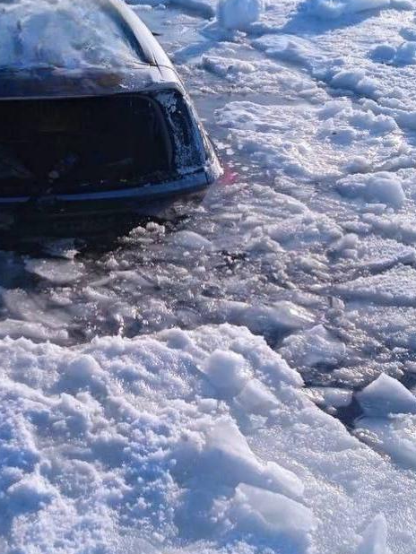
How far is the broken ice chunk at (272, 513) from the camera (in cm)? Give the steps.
Opposite edges: (230, 501), (314, 531)
Actual size ≈ 31.9 cm
Apparent size = √((314 − 230)² + (531 − 501)²) = 89 px
Focal length ≈ 770 px
Distance = focal length × actual size ÷ apparent size = 770 × 31.9 ÷ 89 = 276.0 cm
